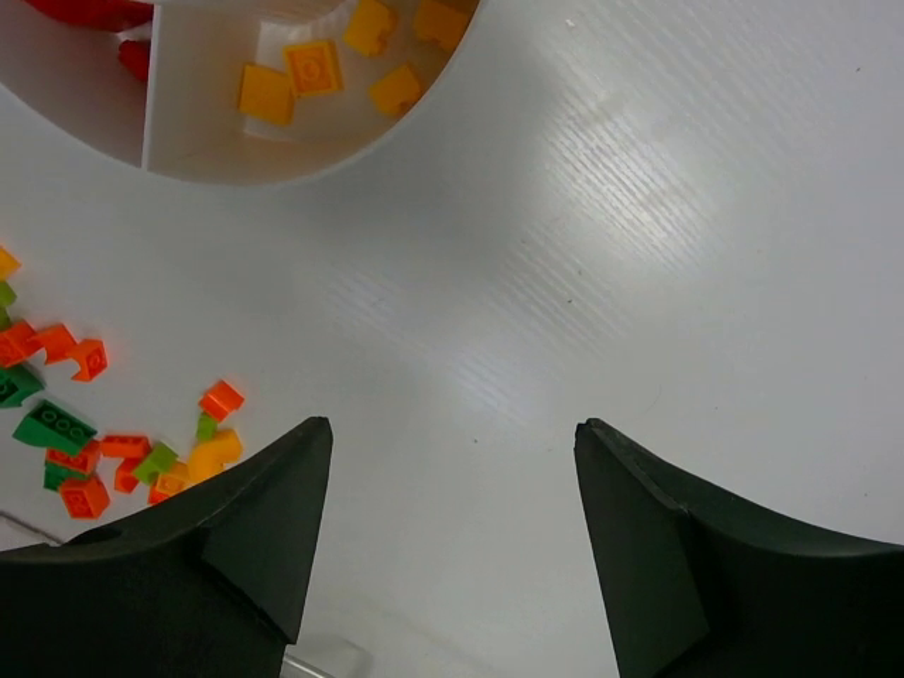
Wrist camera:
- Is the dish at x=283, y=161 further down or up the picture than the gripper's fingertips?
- Up.
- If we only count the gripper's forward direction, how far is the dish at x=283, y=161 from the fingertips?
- Approximately 76 millimetres.
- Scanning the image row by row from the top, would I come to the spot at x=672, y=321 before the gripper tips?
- Yes.
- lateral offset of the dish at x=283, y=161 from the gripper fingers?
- 52 millimetres to the left.
